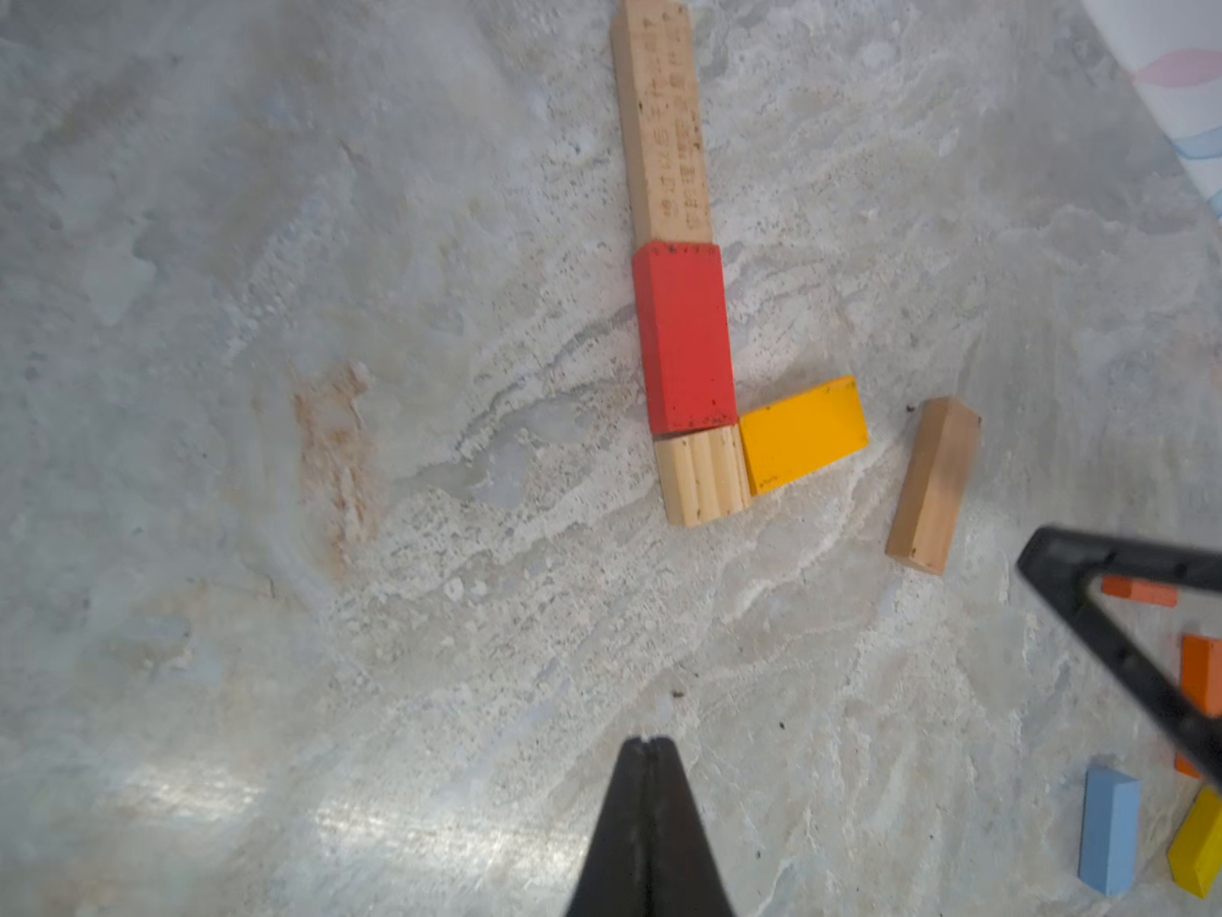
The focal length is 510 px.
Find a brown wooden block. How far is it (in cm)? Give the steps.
Position in the image: (703, 469)
Edge pixels: (661, 485), (745, 469)
Size in the image = sqrt((745 - 661)^2 + (485 - 469)^2) = 86 px
Physical size ≈ 3.2 cm
Depth = focal length * physical size / size in the image = 510 * 3.2 / 86 = 19.0 cm
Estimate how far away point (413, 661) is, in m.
0.15
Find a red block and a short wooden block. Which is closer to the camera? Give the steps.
Red block: pixel (678, 272), depth ≈ 17.6 cm
Short wooden block: pixel (943, 456), depth ≈ 23.9 cm
Compare the depths: 17.6 < 23.9
Answer: red block
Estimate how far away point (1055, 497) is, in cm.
30.0
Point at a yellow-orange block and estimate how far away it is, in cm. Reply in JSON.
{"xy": [1213, 826], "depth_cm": 36.1}
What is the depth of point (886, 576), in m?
0.24
